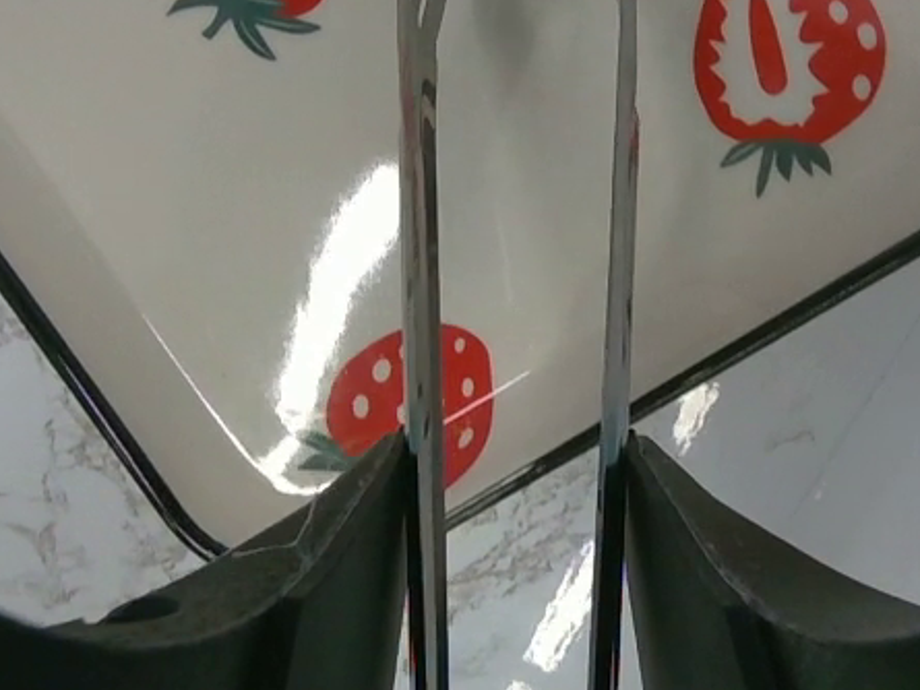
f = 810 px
Query: Sweeping sideways from the photo's centre, which direction gets you to the tray @ (131, 50) before you hit the edge, left or right?
a. right
b. left
Result: b.
Query: Which image half, right or left, should the arm drop a lid in so it shares a side with the part of the tray @ (131, 50)?
a. right
b. left
Result: b.
